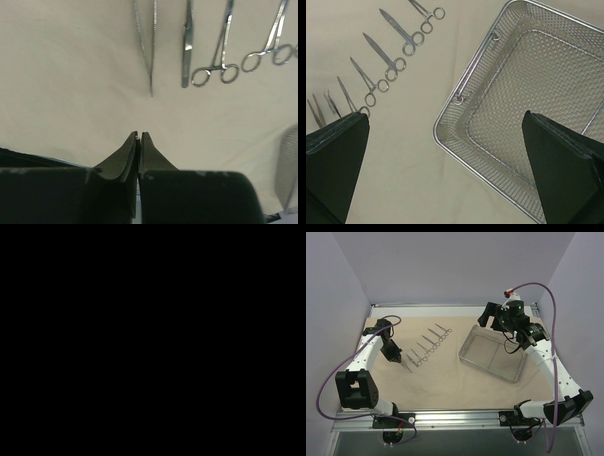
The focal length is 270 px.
1. In the left-right direction, how far is the tray at pixel (543, 102) from the fingers? Measure in cm. Round it. Say it as you would aloud.
fifteen centimetres to the right
2. For this image, determine the depth of the tray at pixel (543, 102). Measure in cm. Round it. Say it as you would aloud.
forty-two centimetres
